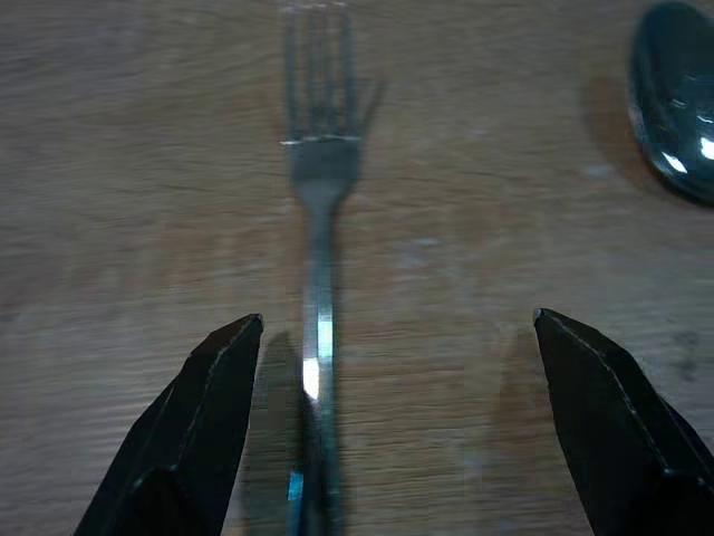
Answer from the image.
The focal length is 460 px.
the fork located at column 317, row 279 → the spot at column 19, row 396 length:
85 millimetres.
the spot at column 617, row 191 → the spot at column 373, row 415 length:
100 millimetres.
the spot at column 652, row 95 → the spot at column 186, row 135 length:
150 millimetres.
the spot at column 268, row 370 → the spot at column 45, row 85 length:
155 millimetres.
